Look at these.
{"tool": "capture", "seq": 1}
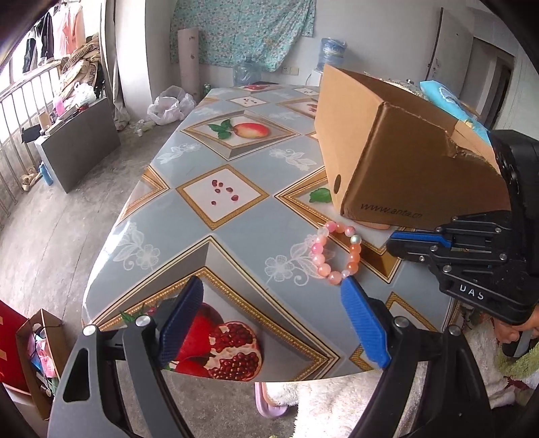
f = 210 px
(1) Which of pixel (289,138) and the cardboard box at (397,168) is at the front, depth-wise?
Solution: the cardboard box at (397,168)
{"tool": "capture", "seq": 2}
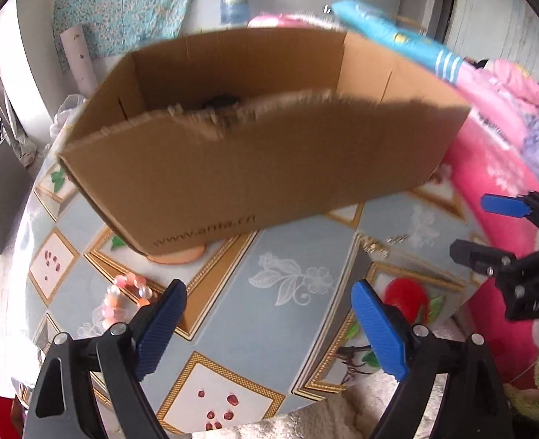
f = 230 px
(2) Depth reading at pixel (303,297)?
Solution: 15.1cm
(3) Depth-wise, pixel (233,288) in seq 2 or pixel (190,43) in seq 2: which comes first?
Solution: pixel (233,288) in seq 2
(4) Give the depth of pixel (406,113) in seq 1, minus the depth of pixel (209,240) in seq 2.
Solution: -6.9cm
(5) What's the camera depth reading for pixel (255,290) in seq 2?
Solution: 15.3cm
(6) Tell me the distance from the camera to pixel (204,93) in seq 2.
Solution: 26.3cm
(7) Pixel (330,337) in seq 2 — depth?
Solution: 13.5cm
